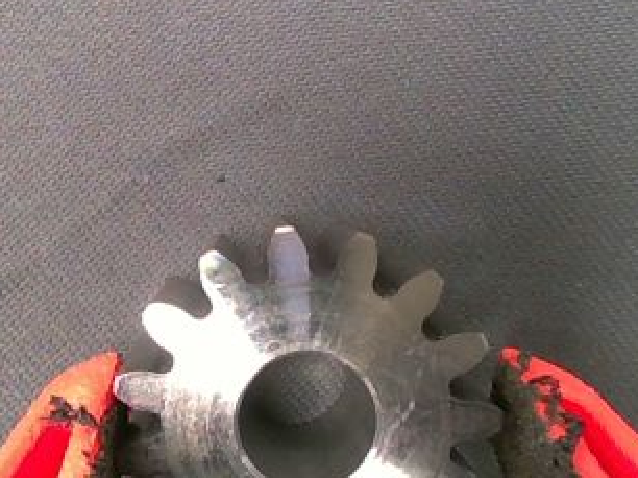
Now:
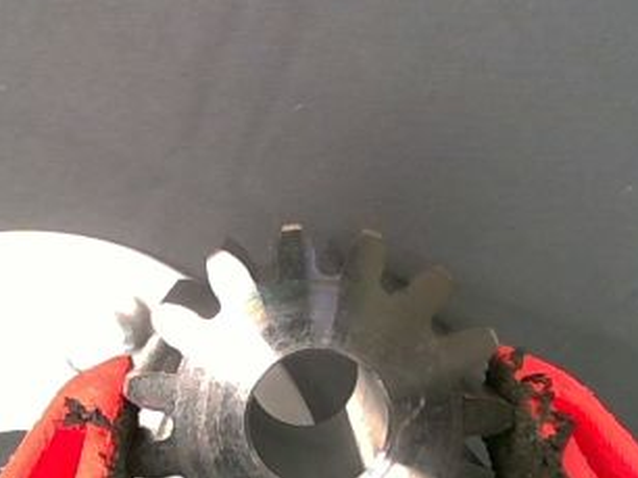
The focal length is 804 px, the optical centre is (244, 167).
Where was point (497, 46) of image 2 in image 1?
out of view
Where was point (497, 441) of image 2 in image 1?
on the gripper
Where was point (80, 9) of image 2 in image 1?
out of view
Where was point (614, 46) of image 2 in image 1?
out of view
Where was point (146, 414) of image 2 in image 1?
moved
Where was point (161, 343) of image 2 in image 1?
on the gripper
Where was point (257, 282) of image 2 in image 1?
moved
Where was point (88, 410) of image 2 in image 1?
on the gripper
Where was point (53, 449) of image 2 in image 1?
on the gripper
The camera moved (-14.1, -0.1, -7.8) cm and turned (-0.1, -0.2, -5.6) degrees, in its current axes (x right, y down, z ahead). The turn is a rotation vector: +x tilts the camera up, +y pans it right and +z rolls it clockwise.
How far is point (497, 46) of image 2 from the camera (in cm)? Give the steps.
Match in image 1: out of view, so can't triangulate
Estimated depth: about 18.9 cm
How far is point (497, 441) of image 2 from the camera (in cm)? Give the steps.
Match in image 1: it moves with the camera, so can't triangulate
Estimated depth: about 8.9 cm
